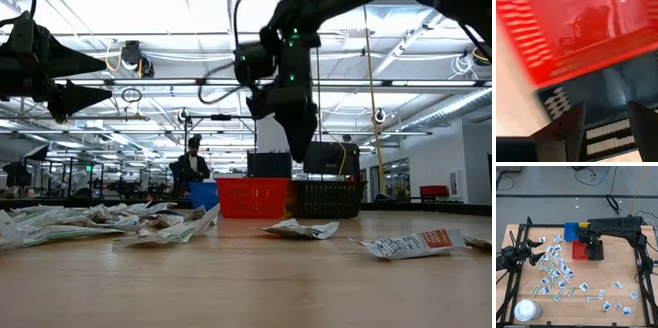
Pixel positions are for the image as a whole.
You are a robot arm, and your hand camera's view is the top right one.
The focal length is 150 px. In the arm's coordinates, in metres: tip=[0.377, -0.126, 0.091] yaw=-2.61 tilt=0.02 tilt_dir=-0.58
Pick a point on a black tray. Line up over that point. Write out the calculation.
Black tray: at (618, 103)
Where the gripper would land: (600, 73)
Offset right in the image ~ 0.026 m
Offset up in the image ~ -0.046 m
Image right, in the arm's axes = (cos(yaw), sin(yaw)) = (cos(-2.61), sin(-2.61)) = (-0.862, -0.507)
Image up, in the arm's axes = (-sin(yaw), cos(yaw)) = (0.507, -0.862)
Move = offset right * image right + offset up * image up = 0.026 * (-0.862, -0.507) + (-0.046) * (0.507, -0.862) = (-0.046, 0.026) m
Target = tip + move = (0.377, -0.126) + (-0.046, 0.026) = (0.331, -0.100) m
Length of the move = sqrt((-0.046)**2 + 0.026**2) = 0.053 m
Already lined up (within 0.02 m)? 0.053 >= 0.02, so no
